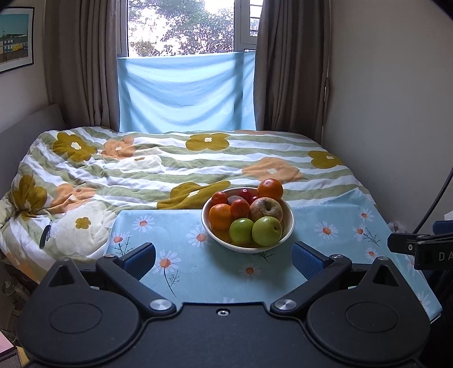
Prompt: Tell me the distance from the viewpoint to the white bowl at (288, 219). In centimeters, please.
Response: 45.2 centimeters

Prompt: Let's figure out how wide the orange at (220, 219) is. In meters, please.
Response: 0.048 meters

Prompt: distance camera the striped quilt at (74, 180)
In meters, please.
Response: 0.929 meters

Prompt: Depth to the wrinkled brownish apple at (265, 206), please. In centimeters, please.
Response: 42.4 centimeters

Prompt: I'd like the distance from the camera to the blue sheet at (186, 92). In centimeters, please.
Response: 151.7 centimeters

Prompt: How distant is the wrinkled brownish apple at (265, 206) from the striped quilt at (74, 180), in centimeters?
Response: 102.3 centimeters

